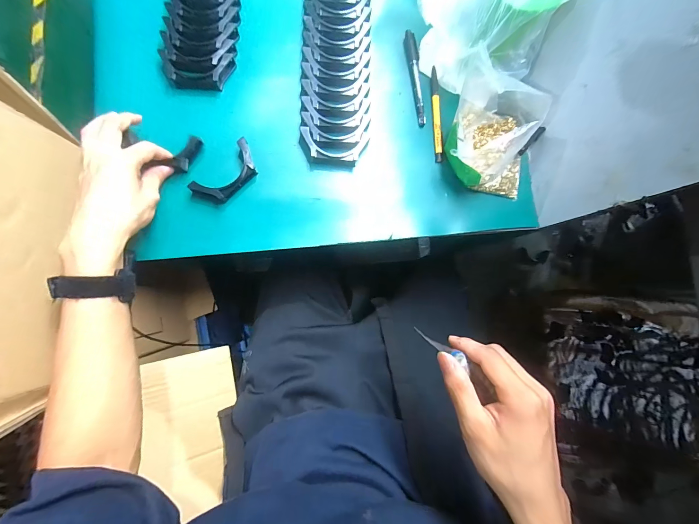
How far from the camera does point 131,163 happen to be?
13.19 inches

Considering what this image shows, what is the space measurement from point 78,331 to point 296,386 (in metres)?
0.266

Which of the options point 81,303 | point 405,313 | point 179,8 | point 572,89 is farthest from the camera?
point 405,313

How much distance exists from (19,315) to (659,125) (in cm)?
63.4

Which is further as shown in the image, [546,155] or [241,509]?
[546,155]

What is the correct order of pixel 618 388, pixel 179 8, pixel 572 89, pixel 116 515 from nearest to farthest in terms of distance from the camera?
1. pixel 116 515
2. pixel 572 89
3. pixel 179 8
4. pixel 618 388

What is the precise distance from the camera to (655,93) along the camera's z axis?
0.288m

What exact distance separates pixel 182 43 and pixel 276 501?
1.818 ft

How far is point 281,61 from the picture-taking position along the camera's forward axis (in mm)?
427

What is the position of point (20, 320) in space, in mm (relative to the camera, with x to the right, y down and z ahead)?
(-328, 59, 316)

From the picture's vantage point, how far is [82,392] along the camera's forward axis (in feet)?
0.951

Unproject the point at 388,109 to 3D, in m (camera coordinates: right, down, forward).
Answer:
(0.056, -0.218, 0.454)

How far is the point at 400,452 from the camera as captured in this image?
1.277 feet

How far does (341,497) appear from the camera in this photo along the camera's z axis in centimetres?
34.1

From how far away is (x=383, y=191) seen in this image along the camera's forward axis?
44.8 cm

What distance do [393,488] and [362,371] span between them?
15.7 cm

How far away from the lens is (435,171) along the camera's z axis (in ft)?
1.465

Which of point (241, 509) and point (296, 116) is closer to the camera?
point (241, 509)

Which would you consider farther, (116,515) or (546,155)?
(546,155)

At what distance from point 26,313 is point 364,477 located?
0.401m

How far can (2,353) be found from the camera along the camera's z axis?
0.298m

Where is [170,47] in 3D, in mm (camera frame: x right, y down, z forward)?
(-230, -277, 408)

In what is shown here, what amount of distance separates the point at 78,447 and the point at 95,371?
2.49 inches
